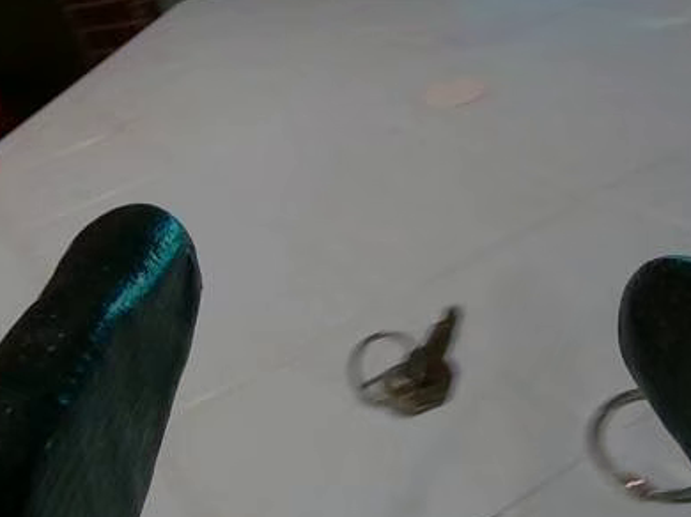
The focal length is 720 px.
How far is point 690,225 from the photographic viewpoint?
31.4 centimetres

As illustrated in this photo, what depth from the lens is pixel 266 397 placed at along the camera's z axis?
289mm

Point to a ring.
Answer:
(353,356)

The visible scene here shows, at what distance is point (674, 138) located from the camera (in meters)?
0.377

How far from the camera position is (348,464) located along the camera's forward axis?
0.834 ft

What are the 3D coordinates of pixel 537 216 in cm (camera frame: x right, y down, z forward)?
(9.3, -2.0, 34.9)

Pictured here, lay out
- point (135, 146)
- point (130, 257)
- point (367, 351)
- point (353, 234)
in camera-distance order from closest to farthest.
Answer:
point (130, 257) → point (367, 351) → point (353, 234) → point (135, 146)

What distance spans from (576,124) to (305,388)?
23.5cm

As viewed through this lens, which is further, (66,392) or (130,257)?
(130,257)

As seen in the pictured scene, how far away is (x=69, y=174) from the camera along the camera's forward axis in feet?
1.744

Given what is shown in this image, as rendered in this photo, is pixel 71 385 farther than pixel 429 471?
No

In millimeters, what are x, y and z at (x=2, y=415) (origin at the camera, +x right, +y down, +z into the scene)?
(-29, 13, 63)

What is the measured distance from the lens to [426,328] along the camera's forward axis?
300 mm

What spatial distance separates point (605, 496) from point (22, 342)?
0.637 feet

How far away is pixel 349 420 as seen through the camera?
0.884 feet

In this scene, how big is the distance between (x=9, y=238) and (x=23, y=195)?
64mm

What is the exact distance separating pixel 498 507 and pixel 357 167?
25.1cm

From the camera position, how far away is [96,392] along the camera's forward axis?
7.0 cm
